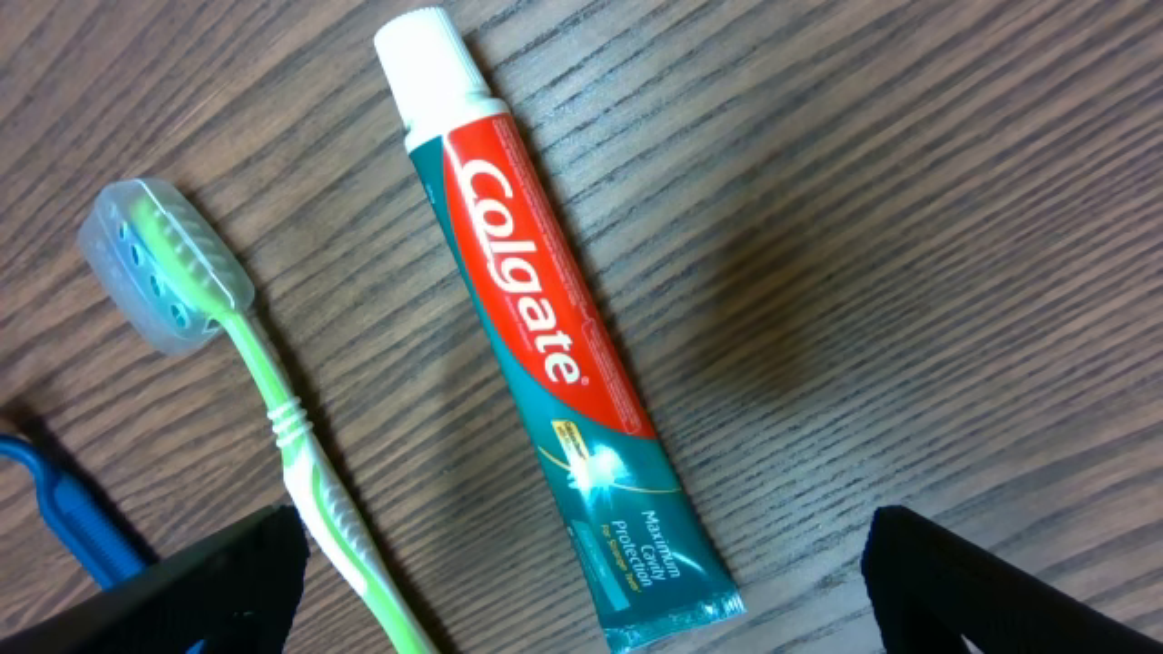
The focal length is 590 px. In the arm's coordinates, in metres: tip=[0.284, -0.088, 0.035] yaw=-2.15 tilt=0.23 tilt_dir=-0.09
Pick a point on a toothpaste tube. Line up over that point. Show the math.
Toothpaste tube: pixel (664, 591)
Going straight down, the gripper lands at: (591, 459)
Error right in the image ≈ 0.016 m
Error up in the image ≈ -0.034 m
Image right, in the arm's axes = (cos(yaw), sin(yaw)) = (cos(-2.15), sin(-2.15)) = (-0.547, -0.837)
Image up, in the arm's axes = (-sin(yaw), cos(yaw)) = (0.837, -0.547)
Move = error right × image right + error up × image up = 0.016 × (-0.547, -0.837) + (-0.034) × (0.837, -0.547) = (-0.037, 0.005) m
Goal = tip + move = (0.284, -0.088) + (-0.037, 0.005) = (0.247, -0.083) m
Distance to move = √((-0.037)² + 0.005²) = 0.037 m
Lined up before moving (within 0.02 m)? 0.037 ≥ 0.02, so no
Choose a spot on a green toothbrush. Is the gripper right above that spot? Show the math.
Green toothbrush: pixel (175, 280)
Going straight down, the gripper lands at: (591, 459)
Error right in the image ≈ -0.092 m
Error up in the image ≈ 0.035 m
Image right, in the arm's axes = (cos(yaw), sin(yaw)) = (cos(-2.15), sin(-2.15)) = (-0.547, -0.837)
Image up, in the arm's axes = (-sin(yaw), cos(yaw)) = (0.837, -0.547)
Move = error right × image right + error up × image up = -0.092 × (-0.547, -0.837) + 0.035 × (0.837, -0.547) = (0.080, 0.058) m
Goal = tip + move = (0.284, -0.088) + (0.080, 0.058) = (0.364, -0.030) m
Distance to move = √(0.080² + 0.058²) = 0.099 m
Lined up (within 0.02 m)? 0.099 ≥ 0.02, so no
